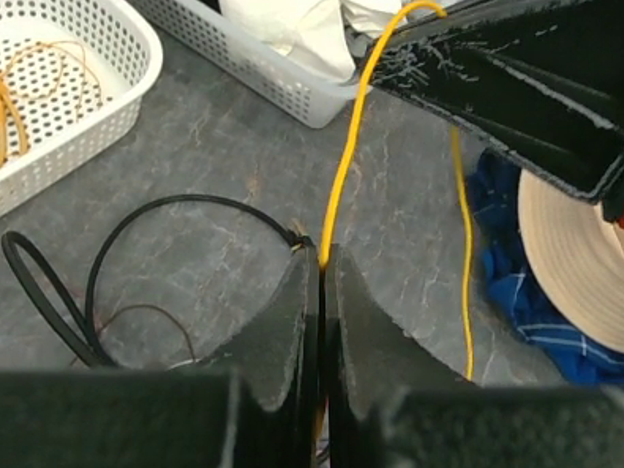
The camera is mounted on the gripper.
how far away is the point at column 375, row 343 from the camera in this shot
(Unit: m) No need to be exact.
That's 0.09 meters.

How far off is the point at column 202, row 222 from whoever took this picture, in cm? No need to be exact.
59 centimeters, roughly.

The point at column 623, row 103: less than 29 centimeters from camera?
yes

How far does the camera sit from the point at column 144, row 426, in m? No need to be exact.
0.03 meters.

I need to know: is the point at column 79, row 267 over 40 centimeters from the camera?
yes

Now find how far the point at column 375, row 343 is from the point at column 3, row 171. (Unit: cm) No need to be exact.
I get 46 centimeters.

